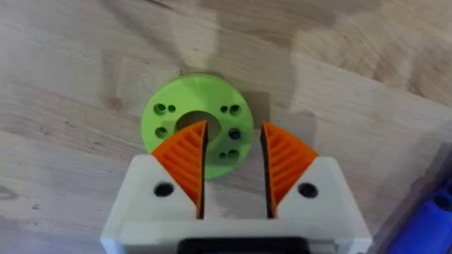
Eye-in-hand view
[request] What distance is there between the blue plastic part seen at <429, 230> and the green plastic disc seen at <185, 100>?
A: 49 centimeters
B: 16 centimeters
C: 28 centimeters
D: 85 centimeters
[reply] C
